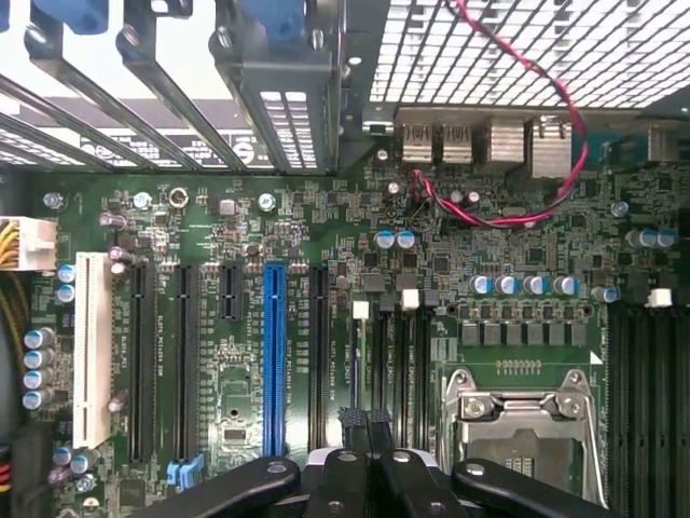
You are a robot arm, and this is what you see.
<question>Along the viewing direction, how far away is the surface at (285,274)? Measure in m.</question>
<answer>around 0.198 meters</answer>
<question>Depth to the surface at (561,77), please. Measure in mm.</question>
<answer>around 142 millimeters</answer>
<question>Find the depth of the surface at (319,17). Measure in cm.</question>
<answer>around 9.3 centimeters</answer>
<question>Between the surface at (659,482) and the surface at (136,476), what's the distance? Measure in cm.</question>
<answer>around 25.2 centimeters</answer>
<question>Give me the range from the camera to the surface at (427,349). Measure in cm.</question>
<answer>around 20.2 centimeters</answer>
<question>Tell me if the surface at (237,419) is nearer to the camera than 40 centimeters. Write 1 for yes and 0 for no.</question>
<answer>1</answer>
